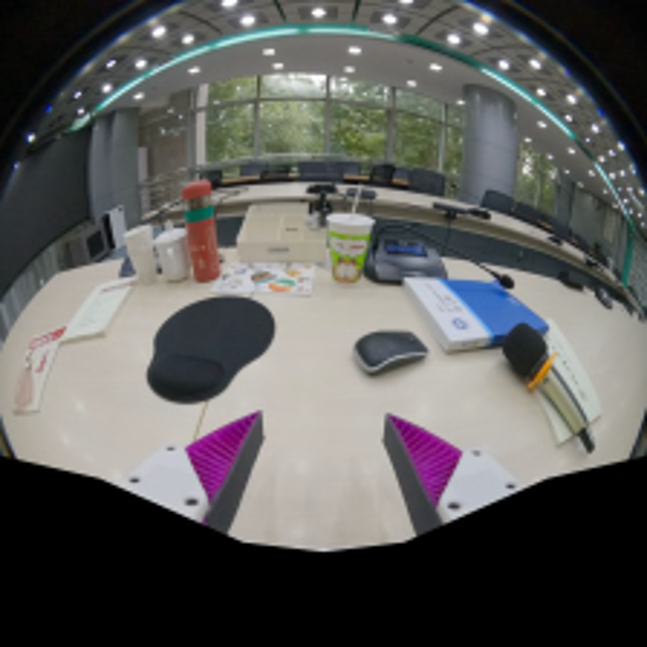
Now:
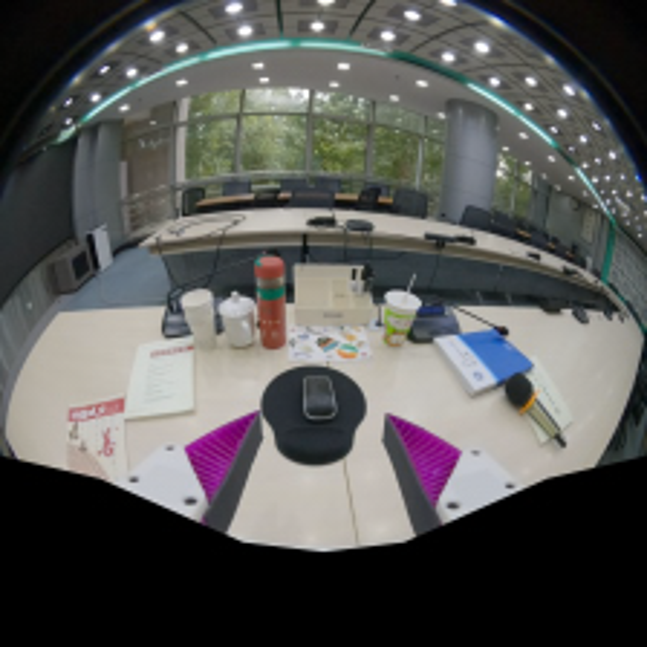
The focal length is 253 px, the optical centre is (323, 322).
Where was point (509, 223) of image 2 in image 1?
[531, 214]
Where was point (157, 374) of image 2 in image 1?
[96, 305]
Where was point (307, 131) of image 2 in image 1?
[325, 115]
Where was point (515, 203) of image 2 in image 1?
[540, 198]
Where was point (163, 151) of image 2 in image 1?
[182, 137]
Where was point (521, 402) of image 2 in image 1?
[529, 373]
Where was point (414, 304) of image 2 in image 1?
[362, 222]
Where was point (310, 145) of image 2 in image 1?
[328, 130]
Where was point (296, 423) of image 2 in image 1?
[176, 349]
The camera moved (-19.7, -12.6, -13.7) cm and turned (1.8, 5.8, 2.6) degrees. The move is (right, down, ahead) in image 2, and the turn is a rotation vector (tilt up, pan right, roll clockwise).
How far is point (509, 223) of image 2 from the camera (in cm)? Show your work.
Same point in image 1: (531, 214)
Lens distortion: too large to triangulate
Depth ≈ 346.5 cm
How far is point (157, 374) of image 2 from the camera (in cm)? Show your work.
Same point in image 1: (96, 305)
Lens distortion: too large to triangulate
Depth ≈ 49.9 cm
